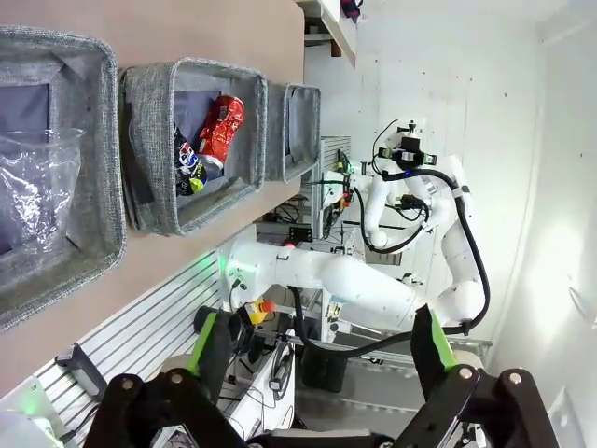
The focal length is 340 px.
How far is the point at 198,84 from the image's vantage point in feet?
1.619

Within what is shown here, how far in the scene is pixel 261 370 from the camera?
41.35 inches

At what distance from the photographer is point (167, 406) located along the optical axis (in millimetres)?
85

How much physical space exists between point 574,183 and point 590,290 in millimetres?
941

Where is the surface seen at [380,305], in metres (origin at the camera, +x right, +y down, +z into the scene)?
(0.193, 0.190, 0.817)

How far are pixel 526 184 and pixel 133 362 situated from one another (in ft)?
12.689

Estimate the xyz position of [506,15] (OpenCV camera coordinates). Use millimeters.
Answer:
(2221, -2329, 2663)

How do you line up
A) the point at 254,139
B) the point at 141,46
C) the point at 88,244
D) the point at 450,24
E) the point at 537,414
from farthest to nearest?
1. the point at 450,24
2. the point at 254,139
3. the point at 141,46
4. the point at 88,244
5. the point at 537,414

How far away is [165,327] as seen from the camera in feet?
2.360

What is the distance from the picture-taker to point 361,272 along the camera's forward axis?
84.7cm

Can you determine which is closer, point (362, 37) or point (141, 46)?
point (141, 46)

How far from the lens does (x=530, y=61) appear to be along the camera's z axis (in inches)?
108.23

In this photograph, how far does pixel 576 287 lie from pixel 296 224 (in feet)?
7.370

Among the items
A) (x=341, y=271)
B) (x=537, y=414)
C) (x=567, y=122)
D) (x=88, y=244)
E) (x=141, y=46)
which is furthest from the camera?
(x=567, y=122)

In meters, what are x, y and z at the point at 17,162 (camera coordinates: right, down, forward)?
(-0.270, -0.063, 0.234)

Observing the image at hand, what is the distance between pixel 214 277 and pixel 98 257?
2.018ft

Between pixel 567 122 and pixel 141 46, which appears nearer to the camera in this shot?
pixel 141 46

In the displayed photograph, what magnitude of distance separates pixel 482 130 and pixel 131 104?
12.068 feet

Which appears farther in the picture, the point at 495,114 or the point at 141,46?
the point at 495,114

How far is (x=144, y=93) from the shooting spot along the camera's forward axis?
33.3 centimetres

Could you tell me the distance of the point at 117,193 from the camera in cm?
29.8

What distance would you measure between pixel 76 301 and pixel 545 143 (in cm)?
381.6

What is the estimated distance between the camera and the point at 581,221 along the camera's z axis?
201.9cm
